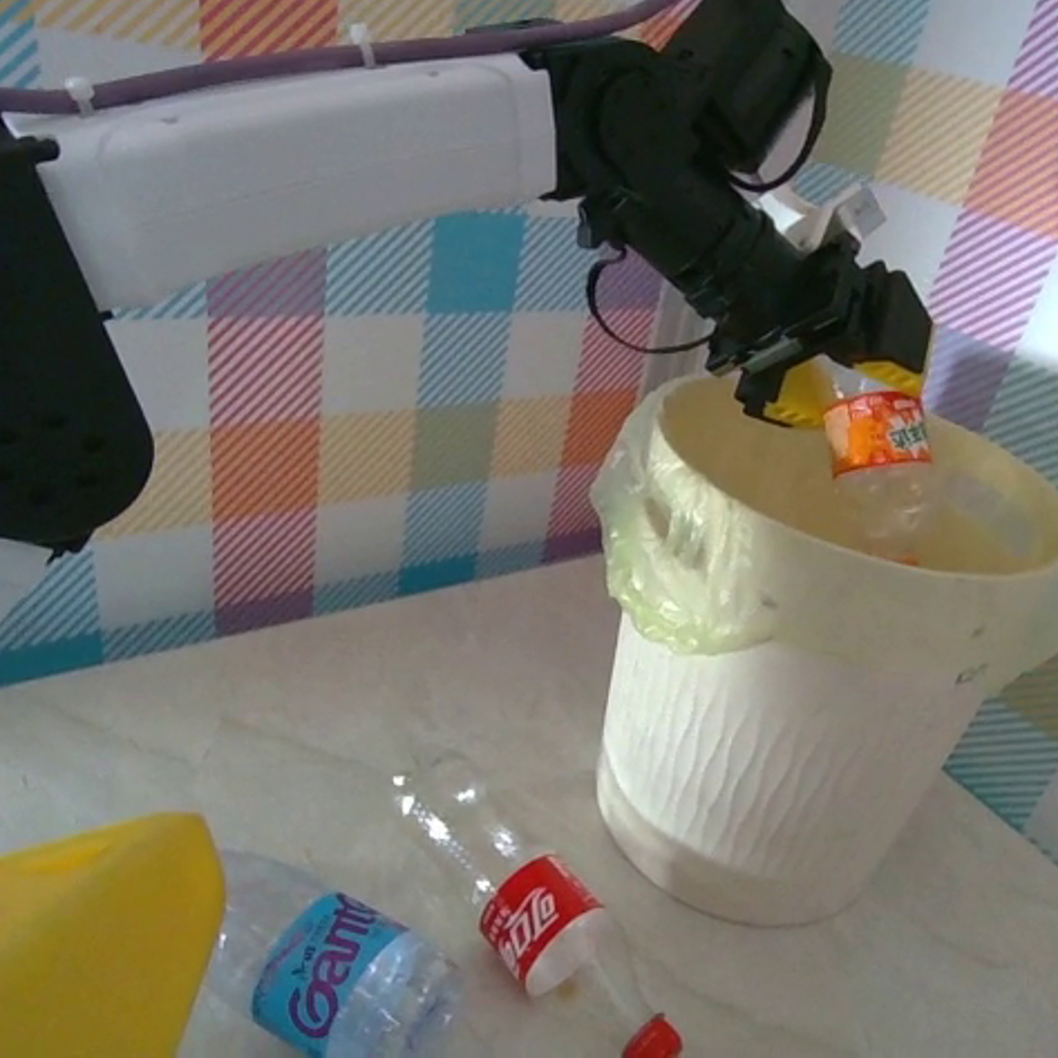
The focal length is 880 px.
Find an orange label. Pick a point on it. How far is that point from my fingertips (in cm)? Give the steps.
Where the fingertips would meet: pixel (656, 855), depth ≈ 9.3 cm
Orange label: pixel (873, 430), depth ≈ 48.2 cm
Ahead = object depth − fingertip depth = 48.2 − 9.3 = 38.9 cm
Right of the fingertips ≈ 12.5 cm
Down from the fingertips ≈ -8.7 cm
Straight-line distance = √(ahead² + right² + down²) = √(38.9² + 12.5² + (-8.7)²) = 41.8 cm
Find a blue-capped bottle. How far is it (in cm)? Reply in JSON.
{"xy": [327, 974], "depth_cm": 42.2}
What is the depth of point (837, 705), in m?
0.466
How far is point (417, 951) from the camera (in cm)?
44.8
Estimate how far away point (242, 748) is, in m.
0.618
